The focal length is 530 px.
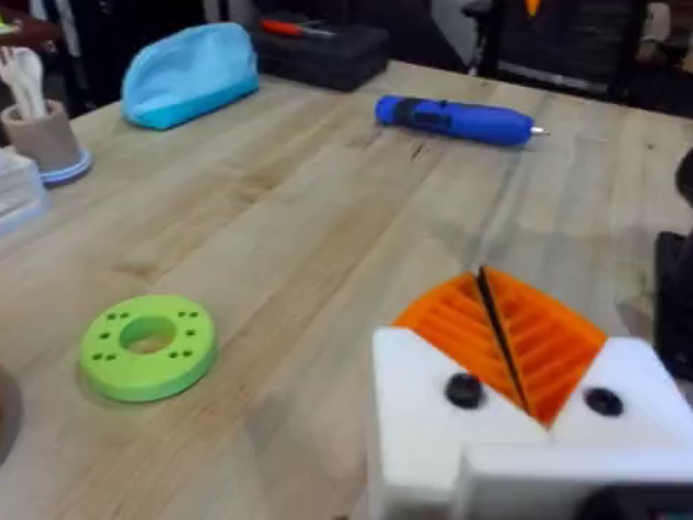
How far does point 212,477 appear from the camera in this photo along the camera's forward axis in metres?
0.302

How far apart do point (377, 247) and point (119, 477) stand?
11.23 inches

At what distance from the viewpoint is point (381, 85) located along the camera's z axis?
848 mm

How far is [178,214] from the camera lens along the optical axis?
519mm

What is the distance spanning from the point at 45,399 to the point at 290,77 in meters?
0.637

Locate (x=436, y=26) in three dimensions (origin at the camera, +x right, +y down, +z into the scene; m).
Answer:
(0.326, -0.840, 1.903)

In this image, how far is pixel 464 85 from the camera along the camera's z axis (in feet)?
2.860

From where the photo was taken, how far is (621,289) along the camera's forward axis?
46.3cm

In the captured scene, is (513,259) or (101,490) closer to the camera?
(101,490)

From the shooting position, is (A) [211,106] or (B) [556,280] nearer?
(B) [556,280]

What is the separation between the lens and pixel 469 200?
57.5 centimetres

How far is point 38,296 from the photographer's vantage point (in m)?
0.414

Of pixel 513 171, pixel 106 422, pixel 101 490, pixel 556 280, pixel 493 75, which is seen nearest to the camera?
pixel 101 490

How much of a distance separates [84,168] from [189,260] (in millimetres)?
202

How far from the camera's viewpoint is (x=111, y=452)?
311 millimetres

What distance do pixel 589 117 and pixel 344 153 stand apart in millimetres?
403

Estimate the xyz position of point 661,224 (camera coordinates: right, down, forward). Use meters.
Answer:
(0.333, -0.037, 0.555)

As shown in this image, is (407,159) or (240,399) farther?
(407,159)

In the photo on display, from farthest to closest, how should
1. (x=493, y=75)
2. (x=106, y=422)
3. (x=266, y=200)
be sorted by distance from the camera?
(x=493, y=75) → (x=266, y=200) → (x=106, y=422)

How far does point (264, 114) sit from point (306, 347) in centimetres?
44.1

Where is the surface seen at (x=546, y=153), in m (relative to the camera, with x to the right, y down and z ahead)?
(0.258, -0.137, 0.678)

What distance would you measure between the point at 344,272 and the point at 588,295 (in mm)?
212

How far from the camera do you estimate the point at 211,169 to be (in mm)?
596
